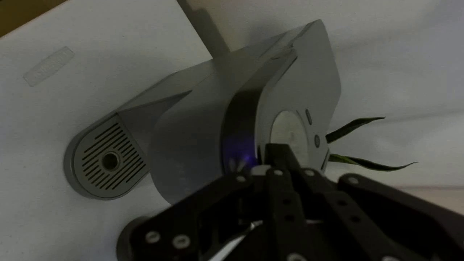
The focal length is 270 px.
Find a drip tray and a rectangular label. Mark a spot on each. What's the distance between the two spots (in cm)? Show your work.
Drip tray: at (98, 159), depth ≈ 37.3 cm
Rectangular label: at (49, 66), depth ≈ 35.4 cm
Difference across the image ≈ 13.7 cm
Depth difference = 37.3 − 35.4 = 1.9 cm
Straight-line distance = √(difference across the image² + depth difference²) = √(13.7² + 1.9²) = 13.8 cm
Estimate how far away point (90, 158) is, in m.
0.37
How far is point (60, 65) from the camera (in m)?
0.37
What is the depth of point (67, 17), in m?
0.38
